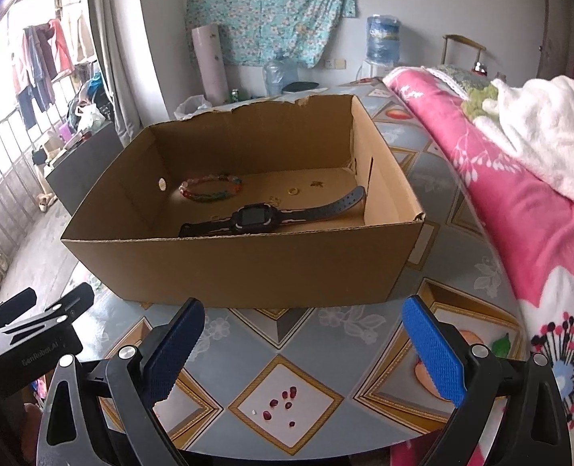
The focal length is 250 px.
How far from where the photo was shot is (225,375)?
18.2cm

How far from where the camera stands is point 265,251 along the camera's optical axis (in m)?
0.143

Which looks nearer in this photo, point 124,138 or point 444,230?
point 444,230

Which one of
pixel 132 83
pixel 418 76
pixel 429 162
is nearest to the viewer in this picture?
pixel 429 162

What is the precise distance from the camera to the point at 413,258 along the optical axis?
0.745 feet

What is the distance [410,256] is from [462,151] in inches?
9.77

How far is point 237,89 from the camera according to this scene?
181.6 cm

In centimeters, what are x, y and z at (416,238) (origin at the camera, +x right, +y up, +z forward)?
(7.6, -0.3, 13.2)

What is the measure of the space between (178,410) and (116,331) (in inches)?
4.67

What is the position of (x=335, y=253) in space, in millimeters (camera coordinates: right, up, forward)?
(29, -12, 144)

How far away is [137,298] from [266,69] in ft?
6.154

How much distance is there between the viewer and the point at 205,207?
0.323 m

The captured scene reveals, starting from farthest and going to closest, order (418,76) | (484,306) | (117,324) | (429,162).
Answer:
(418,76)
(429,162)
(117,324)
(484,306)

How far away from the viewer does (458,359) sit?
5.8 centimetres

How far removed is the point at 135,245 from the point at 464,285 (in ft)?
0.920

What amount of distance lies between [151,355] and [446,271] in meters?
0.246

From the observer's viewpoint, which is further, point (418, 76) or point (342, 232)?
point (418, 76)

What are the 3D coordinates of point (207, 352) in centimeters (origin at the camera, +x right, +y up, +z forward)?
(-7.3, -10.7, 19.7)

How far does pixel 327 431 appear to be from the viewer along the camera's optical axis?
0.142 m

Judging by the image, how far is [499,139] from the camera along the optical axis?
0.977 feet

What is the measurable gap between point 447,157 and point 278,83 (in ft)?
5.374

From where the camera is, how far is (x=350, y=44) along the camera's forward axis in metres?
1.461

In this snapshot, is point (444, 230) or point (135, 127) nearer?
point (444, 230)
